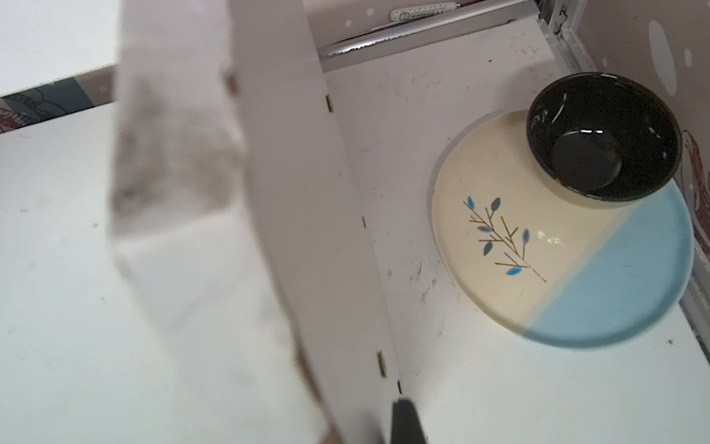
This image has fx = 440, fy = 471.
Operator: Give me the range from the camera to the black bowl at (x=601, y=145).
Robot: 39 centimeters
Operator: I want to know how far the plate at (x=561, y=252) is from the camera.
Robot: 38 centimeters
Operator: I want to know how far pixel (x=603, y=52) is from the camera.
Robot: 48 centimeters
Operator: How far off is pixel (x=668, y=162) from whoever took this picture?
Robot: 34 centimeters
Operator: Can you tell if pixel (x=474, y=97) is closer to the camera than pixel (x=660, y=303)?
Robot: No
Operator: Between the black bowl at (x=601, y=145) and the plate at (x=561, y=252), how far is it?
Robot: 10 centimeters
